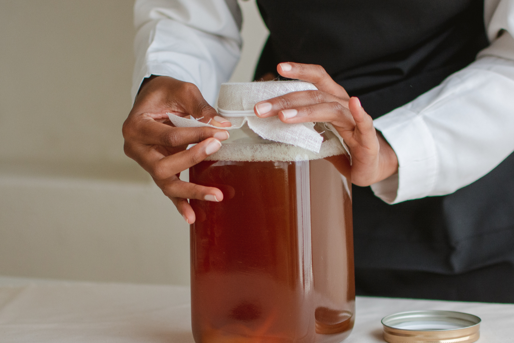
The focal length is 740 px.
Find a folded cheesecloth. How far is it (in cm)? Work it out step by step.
Position in the image: (268, 127)
Edges: (168, 113), (345, 145)
Size in pixels = sqrt((345 - 168)**2 + (145 - 113)**2) = 180 px
True size ~ 14.7 cm
Depth = focal length * true size / size in pixels = 740 * 14.7 / 180 = 60.4 cm
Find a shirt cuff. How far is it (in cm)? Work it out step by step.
Position in the image: (408, 157)
Edges: (405, 108), (408, 199)
Size in pixels = sqrt((408 - 405)**2 + (199 - 108)**2) = 91 px
True size ~ 9.8 cm
Depth = focal length * true size / size in pixels = 740 * 9.8 / 91 = 79.7 cm
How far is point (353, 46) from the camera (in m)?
0.894
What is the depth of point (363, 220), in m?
0.951
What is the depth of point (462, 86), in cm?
82.1
